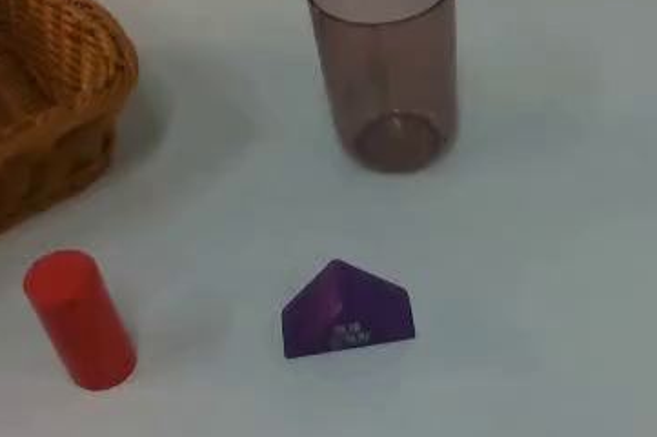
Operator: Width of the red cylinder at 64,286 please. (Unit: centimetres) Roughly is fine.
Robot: 3
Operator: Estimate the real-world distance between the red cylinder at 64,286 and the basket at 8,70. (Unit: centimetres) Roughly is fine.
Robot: 23
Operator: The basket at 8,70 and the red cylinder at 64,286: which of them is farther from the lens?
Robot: basket
